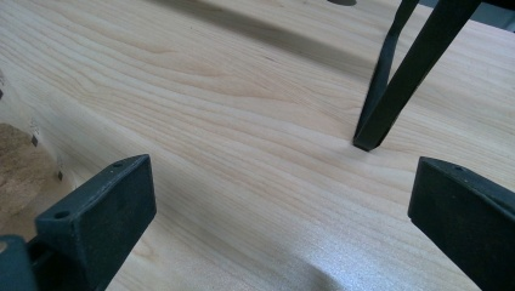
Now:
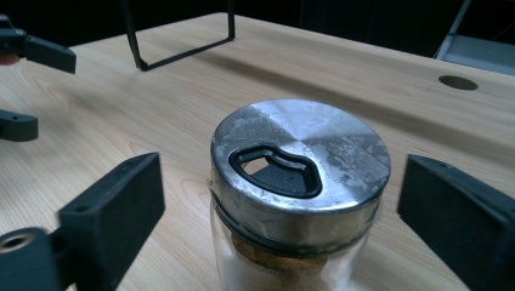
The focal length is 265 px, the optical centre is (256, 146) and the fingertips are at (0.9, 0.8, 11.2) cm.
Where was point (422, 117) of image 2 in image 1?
[284, 27]
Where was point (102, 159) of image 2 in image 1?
out of view
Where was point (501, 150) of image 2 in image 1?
[349, 60]
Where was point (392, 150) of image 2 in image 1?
[235, 59]
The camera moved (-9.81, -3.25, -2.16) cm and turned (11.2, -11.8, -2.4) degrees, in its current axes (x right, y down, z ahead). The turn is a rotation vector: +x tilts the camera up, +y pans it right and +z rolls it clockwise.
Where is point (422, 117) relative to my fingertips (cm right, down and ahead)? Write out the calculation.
Same point in image 1: (284, 27)
Lens distortion: small
Corrected for the turn = (284, 27) rotated by (-11.2, 11.8, 2.4) degrees = (341, 84)
Parallax in x = 341 - 422 = -81 px
Pixels from centre = 341 - 256 = 85 px
Depth = (focal length * move right - pixels from centre * move ahead) / parallax = (265 * (-9.81) - 85 * (-2.16)) / (-81) = (-2599.65 - (-183.6)) / (-81) = -2416.05 / (-81) = 29.8 cm
Right of the camera ~ 18.8 cm
Down from the camera ~ -3.4 cm
From the fingertips = (right, down, depth) - fingertips = (18.8, -3.4, 29.8) - (0.9, 0.8, 11.2) = (17.9, -4.2, 18.6) cm
Would the fingertips close on that exact spot? no
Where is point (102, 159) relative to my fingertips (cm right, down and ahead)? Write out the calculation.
Same point in image 1: out of view, so can't triangulate
Depth by eye ~ 23.1 cm
Right of the camera = (x - centre x) * depth / focal length = (102 - 256) * 23.1 / 265 = -13.4 cm
Down from the camera = (y - centre y) * depth / focal length = (159 - 146) * 23.1 / 265 = 1.1 cm
From the fingertips = (right, down, depth) - fingertips = (-13.4, 1.1, 23.1) - (0.9, 0.8, 11.2) = (-14.3, 0.3, 11.9) cm
Would the fingertips close on that exact spot? no
